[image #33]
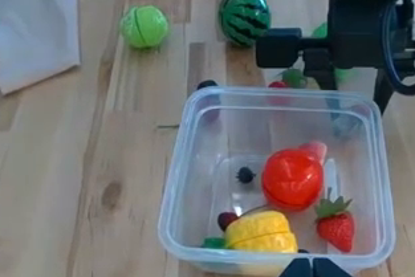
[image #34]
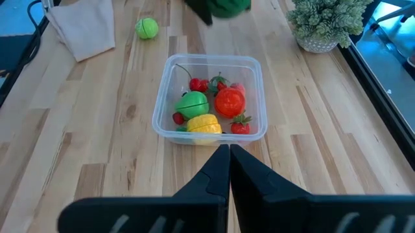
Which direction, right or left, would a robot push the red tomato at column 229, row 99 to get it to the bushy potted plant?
Right.

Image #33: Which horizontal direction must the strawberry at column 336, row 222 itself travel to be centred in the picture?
Left.

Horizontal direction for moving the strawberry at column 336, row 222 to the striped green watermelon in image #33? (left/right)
Left.

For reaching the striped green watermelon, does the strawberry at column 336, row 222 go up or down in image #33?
Up.

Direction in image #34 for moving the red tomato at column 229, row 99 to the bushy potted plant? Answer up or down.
Up.

